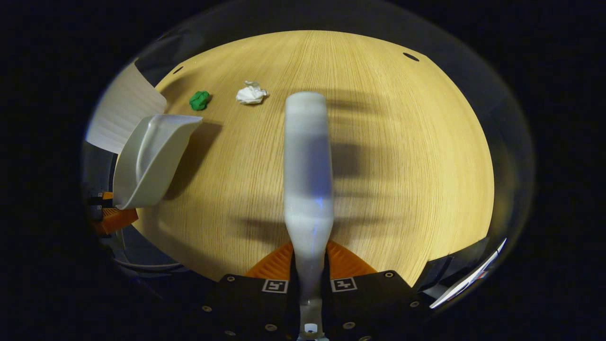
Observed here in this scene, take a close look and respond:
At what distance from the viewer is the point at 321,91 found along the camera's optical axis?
0.572 ft

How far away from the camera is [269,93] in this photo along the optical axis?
18.0 centimetres

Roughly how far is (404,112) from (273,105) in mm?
181

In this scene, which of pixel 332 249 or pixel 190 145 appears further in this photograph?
pixel 190 145

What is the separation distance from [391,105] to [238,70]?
265 mm

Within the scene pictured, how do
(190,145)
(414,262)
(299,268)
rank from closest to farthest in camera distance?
(299,268), (414,262), (190,145)

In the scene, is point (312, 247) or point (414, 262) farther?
point (414, 262)

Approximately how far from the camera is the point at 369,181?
0.494ft

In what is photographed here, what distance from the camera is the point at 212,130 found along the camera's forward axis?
176mm

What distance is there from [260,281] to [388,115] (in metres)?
0.231

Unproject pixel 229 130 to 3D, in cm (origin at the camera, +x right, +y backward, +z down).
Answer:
(-9.7, -17.4, -6.4)

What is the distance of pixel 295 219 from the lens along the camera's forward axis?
0.094 metres

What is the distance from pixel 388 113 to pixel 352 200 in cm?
13.8

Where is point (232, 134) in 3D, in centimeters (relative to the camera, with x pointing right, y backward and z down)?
(-9.1, -17.3, -5.8)

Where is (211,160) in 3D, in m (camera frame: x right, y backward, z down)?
(-0.118, -0.168, -0.020)

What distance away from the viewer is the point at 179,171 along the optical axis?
170mm

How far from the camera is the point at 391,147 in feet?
0.511

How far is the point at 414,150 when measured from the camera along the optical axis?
153 millimetres

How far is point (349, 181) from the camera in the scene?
15.2 centimetres

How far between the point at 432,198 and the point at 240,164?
0.809ft

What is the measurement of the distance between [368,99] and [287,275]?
0.230 metres

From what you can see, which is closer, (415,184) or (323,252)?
(323,252)

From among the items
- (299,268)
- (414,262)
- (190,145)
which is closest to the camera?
(299,268)
